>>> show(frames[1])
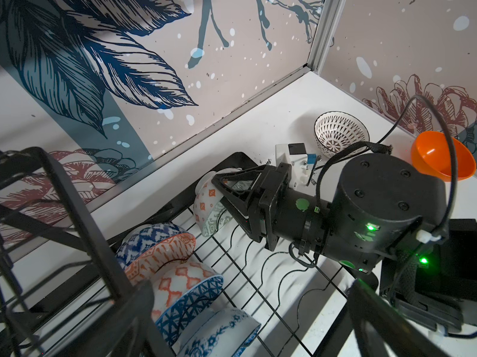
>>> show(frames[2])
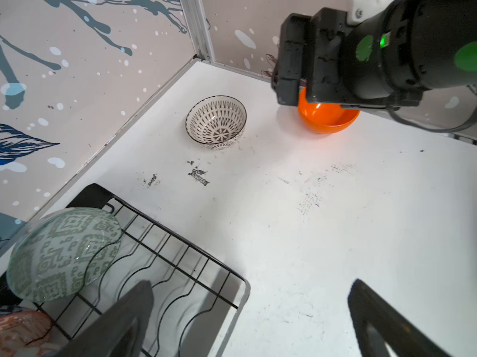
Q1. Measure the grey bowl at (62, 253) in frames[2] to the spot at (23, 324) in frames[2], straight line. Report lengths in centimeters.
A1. Approximately 8.5 cm.

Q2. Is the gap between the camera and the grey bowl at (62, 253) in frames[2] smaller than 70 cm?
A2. Yes.

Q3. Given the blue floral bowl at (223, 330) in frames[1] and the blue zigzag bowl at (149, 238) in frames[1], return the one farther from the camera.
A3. That's the blue zigzag bowl.

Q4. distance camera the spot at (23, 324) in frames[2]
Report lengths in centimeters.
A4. I'd say 24.3 cm.

